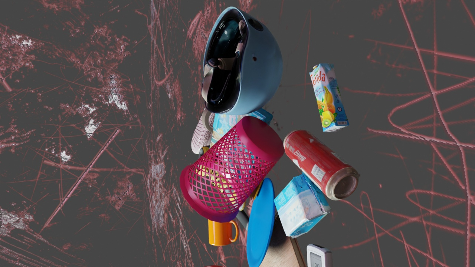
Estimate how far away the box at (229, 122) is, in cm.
94.7
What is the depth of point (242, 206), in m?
1.01
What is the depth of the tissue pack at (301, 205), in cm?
70.1
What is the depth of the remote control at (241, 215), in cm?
104.8
